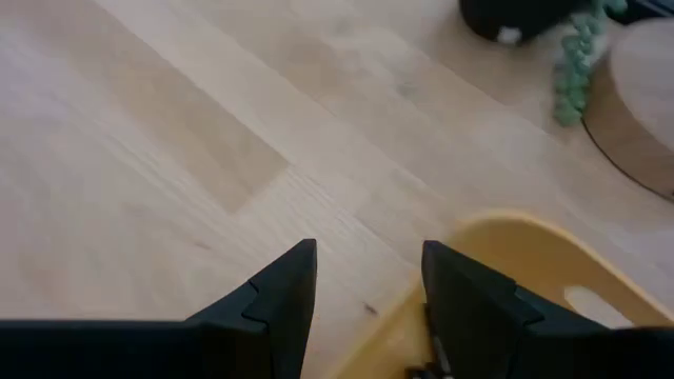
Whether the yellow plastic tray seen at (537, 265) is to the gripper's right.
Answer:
yes
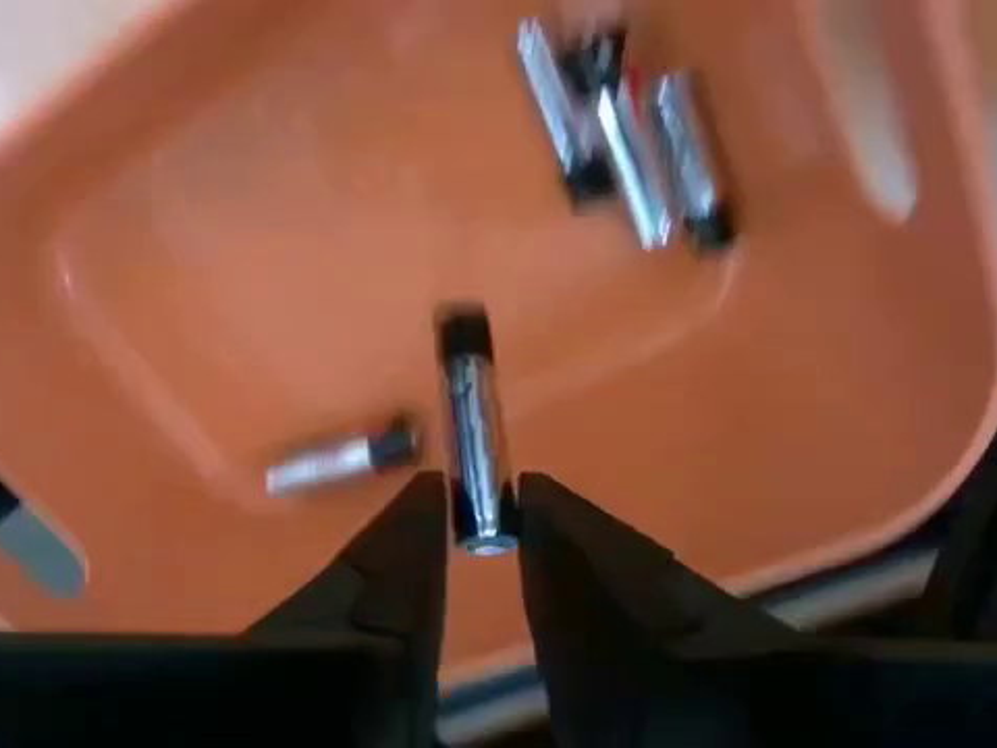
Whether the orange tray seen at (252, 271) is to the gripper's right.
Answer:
no
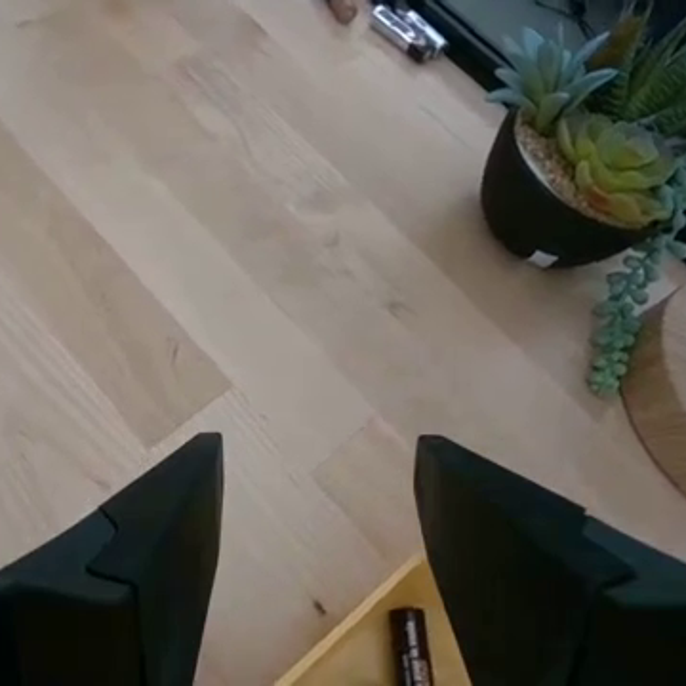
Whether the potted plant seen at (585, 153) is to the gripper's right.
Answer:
yes
